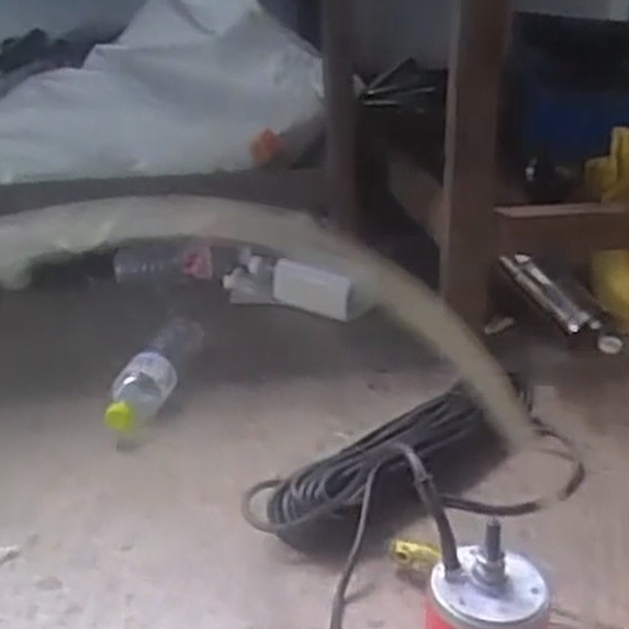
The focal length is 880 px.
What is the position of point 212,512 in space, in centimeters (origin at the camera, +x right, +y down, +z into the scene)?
(-10.4, 20.0, 90.8)

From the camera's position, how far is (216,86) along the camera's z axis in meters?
1.349

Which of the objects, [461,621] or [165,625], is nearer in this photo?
[461,621]

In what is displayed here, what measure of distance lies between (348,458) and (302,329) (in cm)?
51.0

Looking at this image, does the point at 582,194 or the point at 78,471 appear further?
the point at 582,194

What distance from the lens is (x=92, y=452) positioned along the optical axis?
100.9 centimetres

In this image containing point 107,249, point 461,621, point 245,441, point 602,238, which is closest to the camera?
point 461,621

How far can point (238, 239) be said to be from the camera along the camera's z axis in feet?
4.651

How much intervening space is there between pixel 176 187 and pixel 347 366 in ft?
1.293

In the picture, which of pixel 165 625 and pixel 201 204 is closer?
pixel 165 625

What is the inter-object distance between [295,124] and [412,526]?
0.737 metres

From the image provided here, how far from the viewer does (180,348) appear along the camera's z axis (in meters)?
1.185

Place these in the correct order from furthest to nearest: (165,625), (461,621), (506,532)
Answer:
(506,532), (165,625), (461,621)

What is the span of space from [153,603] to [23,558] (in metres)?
0.145

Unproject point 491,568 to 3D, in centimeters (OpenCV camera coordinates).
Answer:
(11.1, 15.9, 57.3)

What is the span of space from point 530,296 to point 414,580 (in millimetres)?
591

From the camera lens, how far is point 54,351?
4.447ft

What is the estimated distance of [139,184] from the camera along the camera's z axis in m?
1.376

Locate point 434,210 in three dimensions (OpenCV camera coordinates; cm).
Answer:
(17.4, -15.2, 127.0)

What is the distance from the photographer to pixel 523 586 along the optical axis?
57.9 centimetres

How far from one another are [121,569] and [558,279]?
762mm

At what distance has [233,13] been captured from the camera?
1.306 metres

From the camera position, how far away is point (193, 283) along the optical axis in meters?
1.398
